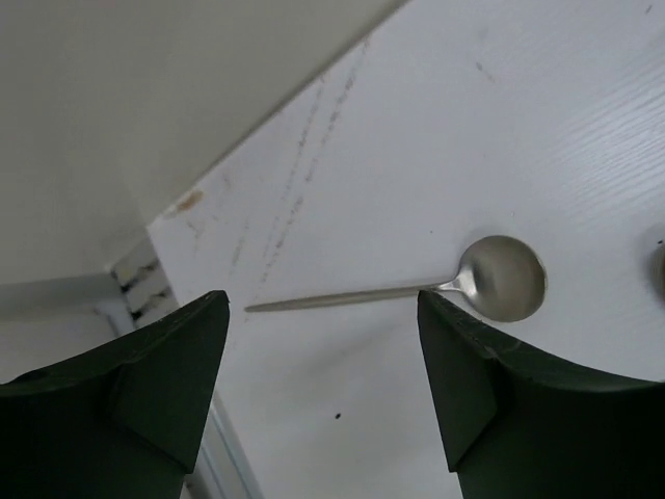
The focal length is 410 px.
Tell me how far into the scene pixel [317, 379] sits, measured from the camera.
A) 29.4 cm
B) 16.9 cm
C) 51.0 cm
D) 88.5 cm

A

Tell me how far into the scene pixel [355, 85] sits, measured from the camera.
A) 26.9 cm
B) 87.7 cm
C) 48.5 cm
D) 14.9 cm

A

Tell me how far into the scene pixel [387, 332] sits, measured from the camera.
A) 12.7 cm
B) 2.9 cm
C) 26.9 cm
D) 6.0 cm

C

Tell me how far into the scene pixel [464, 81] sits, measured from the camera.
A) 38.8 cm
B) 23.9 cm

B

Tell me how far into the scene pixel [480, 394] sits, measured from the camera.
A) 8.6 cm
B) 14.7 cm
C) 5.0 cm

A

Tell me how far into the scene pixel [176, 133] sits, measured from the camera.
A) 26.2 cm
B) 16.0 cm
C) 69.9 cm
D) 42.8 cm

A

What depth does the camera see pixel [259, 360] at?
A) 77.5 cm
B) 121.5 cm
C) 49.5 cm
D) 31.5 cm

D

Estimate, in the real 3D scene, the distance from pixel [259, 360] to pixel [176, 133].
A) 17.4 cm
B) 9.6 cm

A

